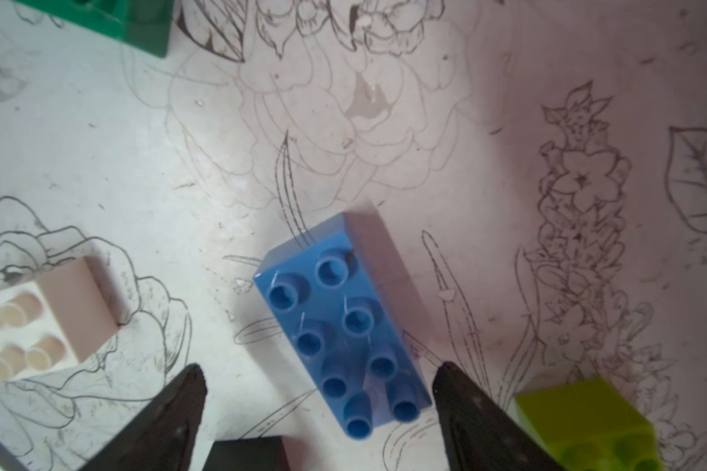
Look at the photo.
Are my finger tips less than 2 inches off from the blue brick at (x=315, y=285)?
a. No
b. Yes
b
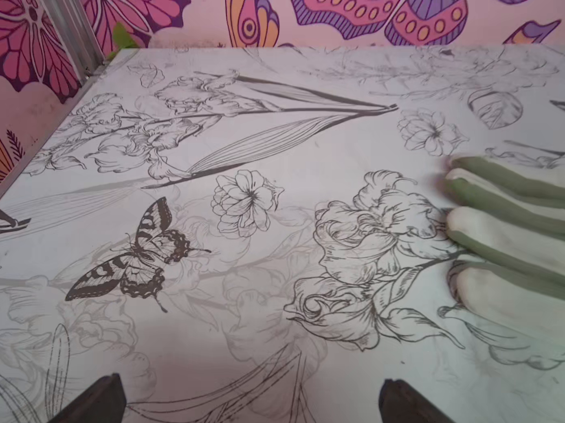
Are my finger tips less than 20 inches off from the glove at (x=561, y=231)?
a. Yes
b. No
a
